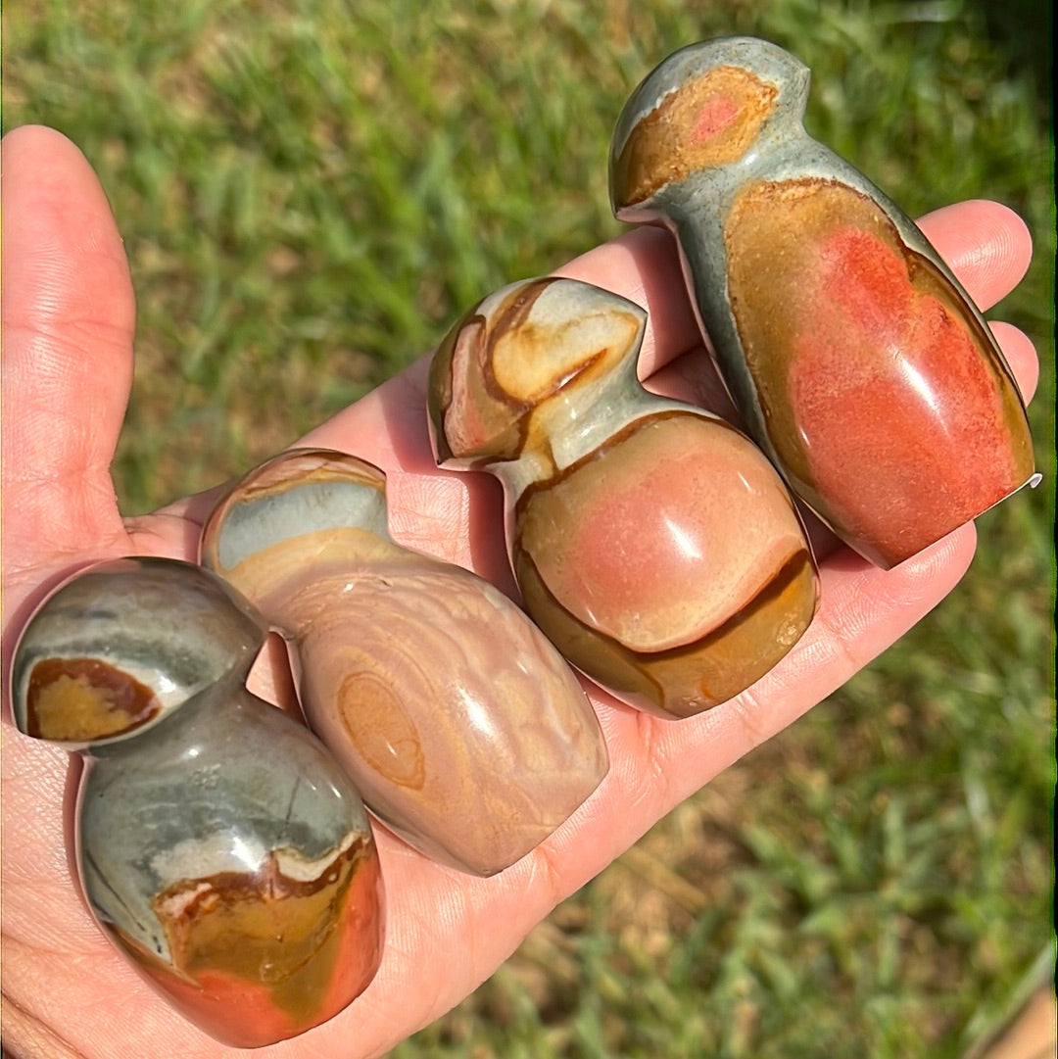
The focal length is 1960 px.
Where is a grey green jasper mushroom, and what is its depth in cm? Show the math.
Location: (822, 304)
Endpoints: (665, 63), (962, 520)
Size in the image = √((962 − 665)² + (520 − 63)²) = 545 px
Real size ≈ 8.3 cm
Distance from the camera = focal length × real size ÷ size in the image = 1960 × 8.3 ÷ 545 = 29.8 cm
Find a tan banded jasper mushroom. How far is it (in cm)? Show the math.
Location: (623, 499)
Endpoints: (480, 305), (753, 680)
Size in the image = √((753 − 480)² + (680 − 305)²) = 464 px
Real size ≈ 6.9 cm
Distance from the camera = focal length × real size ÷ size in the image = 1960 × 6.9 ÷ 464 = 29.1 cm
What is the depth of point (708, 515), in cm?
29.0
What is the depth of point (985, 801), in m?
0.371
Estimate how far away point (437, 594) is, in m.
0.294
